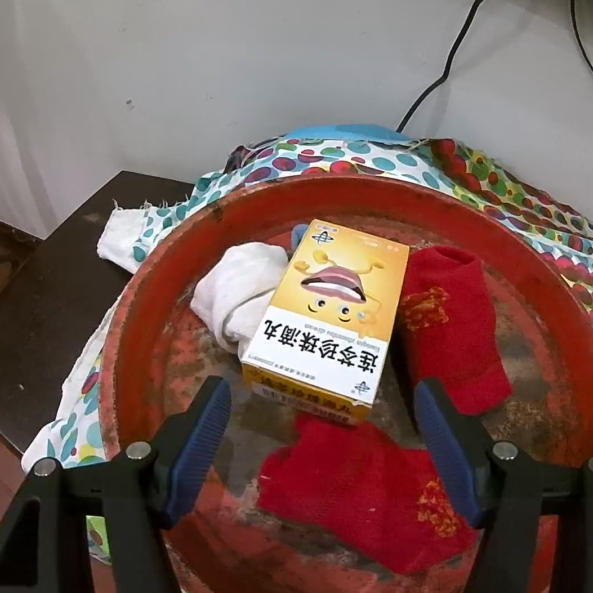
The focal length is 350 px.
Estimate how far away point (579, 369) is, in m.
0.20
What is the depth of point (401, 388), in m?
0.20
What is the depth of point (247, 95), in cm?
42.4
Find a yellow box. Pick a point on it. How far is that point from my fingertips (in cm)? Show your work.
Where the fingertips would meet: pixel (320, 377), depth ≈ 13.1 cm
Yellow box: pixel (316, 355), depth ≈ 12.5 cm
Forward = object depth − fingertip depth = 12.5 − 13.1 = -0.6 cm
Right of the fingertips ≈ -0.1 cm
Down from the fingertips ≈ -1.0 cm
Total distance = √(forward² + right² + down²) = √((-0.6)² + (-0.1)² + (-1.0)²) = 1.2 cm
